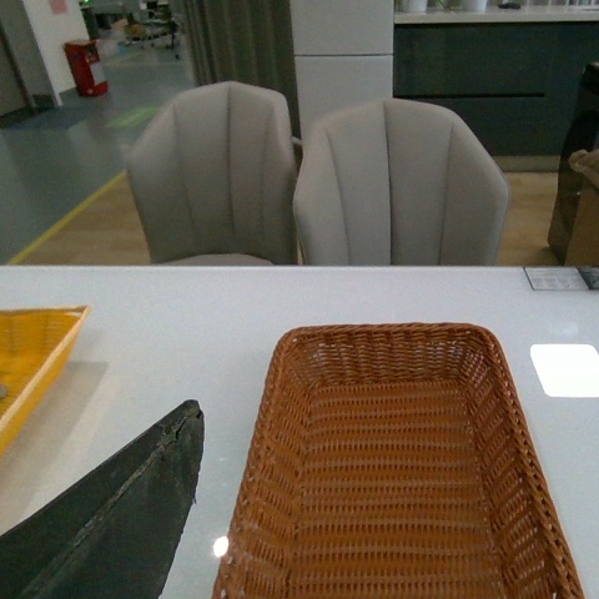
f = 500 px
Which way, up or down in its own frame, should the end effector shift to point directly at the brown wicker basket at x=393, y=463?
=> down
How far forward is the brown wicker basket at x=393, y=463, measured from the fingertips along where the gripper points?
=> 264 millimetres
